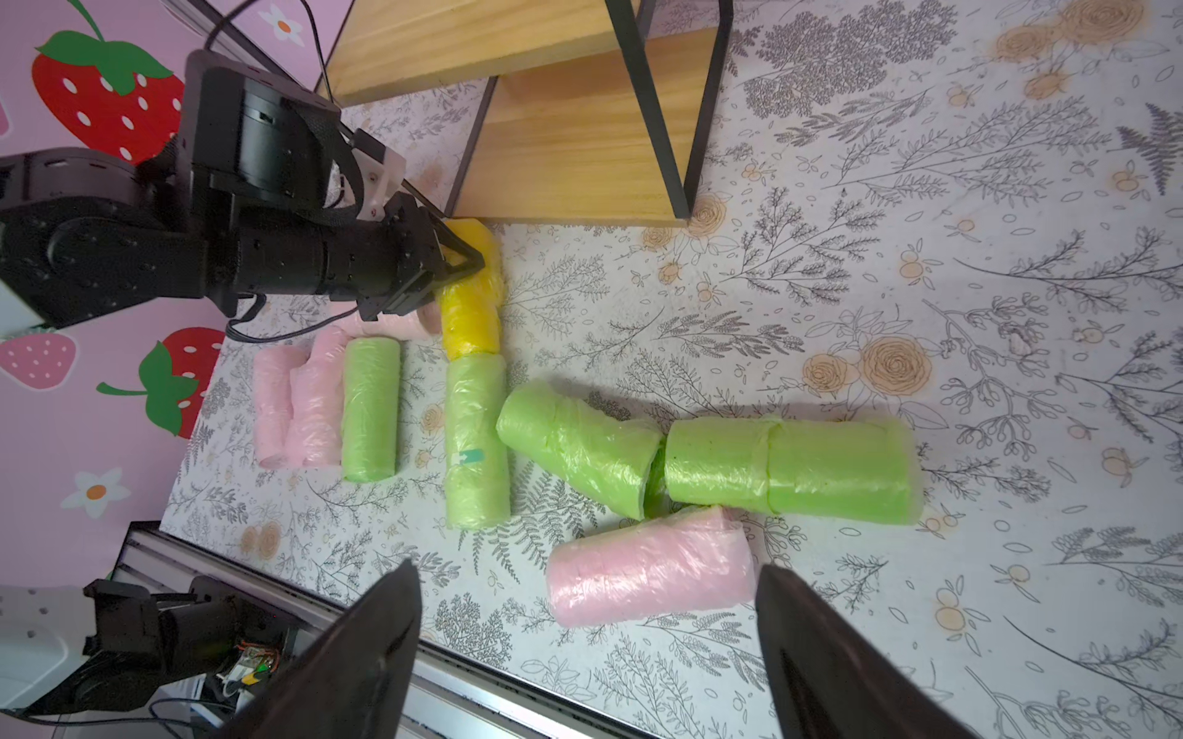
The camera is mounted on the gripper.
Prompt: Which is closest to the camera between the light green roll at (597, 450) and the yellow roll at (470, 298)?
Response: The light green roll.

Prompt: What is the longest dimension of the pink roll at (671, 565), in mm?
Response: 137 millimeters.

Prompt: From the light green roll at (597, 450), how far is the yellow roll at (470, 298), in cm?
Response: 19.1 centimeters.

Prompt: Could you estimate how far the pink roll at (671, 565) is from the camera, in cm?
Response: 26.0 centimeters.

